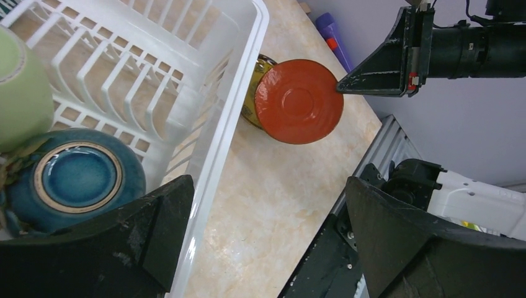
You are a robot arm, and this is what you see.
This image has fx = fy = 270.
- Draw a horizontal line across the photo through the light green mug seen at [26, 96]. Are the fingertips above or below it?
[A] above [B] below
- B
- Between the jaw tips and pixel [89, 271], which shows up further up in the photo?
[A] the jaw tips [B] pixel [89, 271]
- A
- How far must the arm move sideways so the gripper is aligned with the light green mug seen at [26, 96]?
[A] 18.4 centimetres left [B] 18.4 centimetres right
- A
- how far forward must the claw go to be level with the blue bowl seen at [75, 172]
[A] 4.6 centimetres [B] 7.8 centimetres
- A
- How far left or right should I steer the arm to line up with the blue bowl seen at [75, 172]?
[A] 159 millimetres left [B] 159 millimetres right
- A
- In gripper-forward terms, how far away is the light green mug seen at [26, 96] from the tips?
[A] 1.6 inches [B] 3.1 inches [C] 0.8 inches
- B
